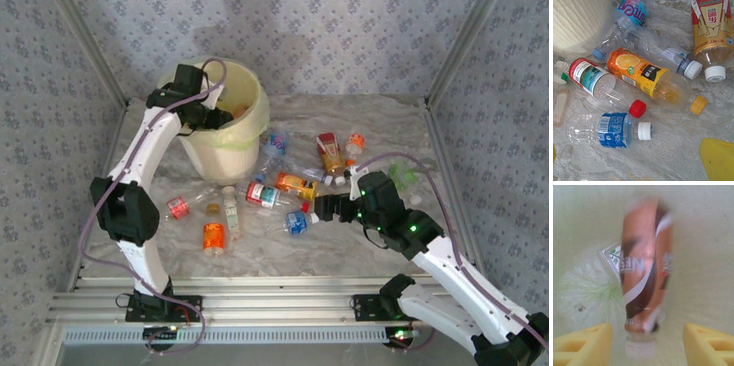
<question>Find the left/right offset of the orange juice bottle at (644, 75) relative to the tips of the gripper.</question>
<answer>right: 3.3 centimetres</answer>
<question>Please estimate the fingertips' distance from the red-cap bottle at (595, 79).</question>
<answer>21.8 centimetres</answer>
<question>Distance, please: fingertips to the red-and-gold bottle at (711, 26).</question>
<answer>26.0 centimetres</answer>
